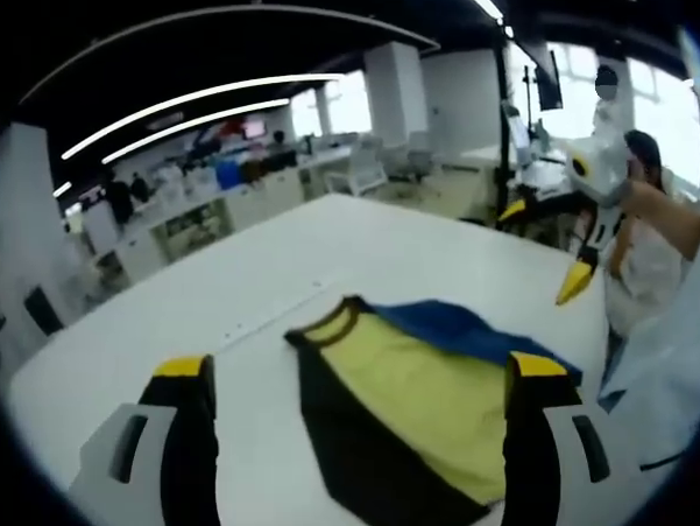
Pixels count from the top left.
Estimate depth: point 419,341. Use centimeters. Maybe 37.5 centimeters.
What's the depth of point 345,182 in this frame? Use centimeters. Looks like 218.4 centimeters.
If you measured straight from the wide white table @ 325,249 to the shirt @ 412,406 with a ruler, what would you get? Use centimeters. Best guess: 51.1 centimeters.
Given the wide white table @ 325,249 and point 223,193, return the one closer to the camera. Going with the wide white table @ 325,249.
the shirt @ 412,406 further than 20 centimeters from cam Yes
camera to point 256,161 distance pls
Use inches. 84.8 inches, roughly.
